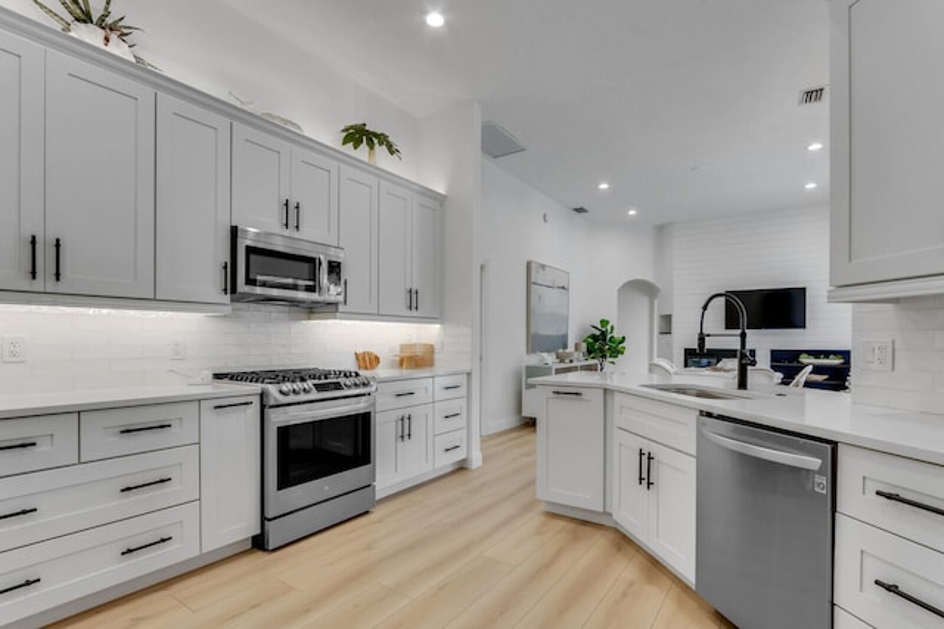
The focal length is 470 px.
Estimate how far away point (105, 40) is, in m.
2.350
